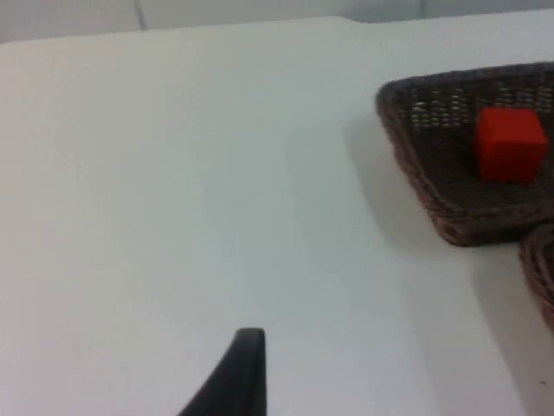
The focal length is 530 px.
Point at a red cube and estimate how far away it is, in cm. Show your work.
Pixel: (512, 143)
Opposite edges: (510, 180), (513, 109)
Size in pixels = √((513 − 510)² + (180 − 109)²) = 71 px
Physical size ≈ 6.7 cm
Distance = focal length × physical size / size in pixels = 530 × 6.7 / 71 = 50.0 cm
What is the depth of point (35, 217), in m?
0.52
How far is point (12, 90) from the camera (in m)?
0.65
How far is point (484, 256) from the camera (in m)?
0.48
